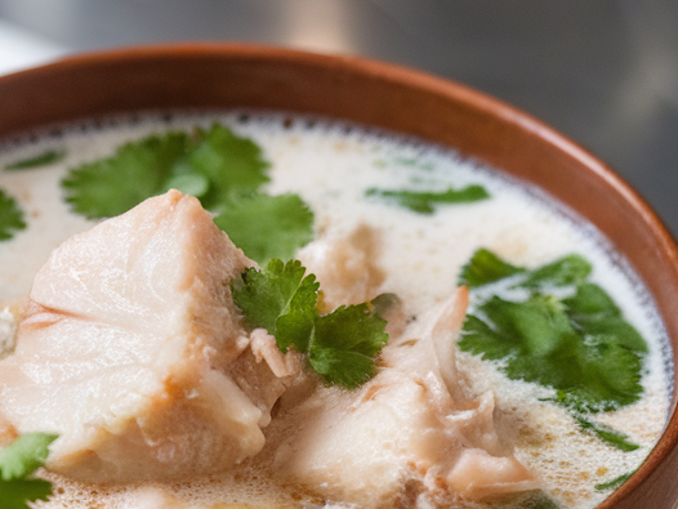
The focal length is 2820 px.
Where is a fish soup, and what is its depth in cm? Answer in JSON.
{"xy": [272, 358], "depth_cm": 43.7}
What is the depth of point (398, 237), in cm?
50.2
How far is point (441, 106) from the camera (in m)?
0.517
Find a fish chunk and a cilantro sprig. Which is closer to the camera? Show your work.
Fish chunk: at (139, 353), depth ≈ 43.4 cm
Cilantro sprig: at (201, 179), depth ≈ 51.2 cm
Comparison: 43.4 < 51.2
Closer to the camera: fish chunk
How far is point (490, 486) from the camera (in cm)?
43.0
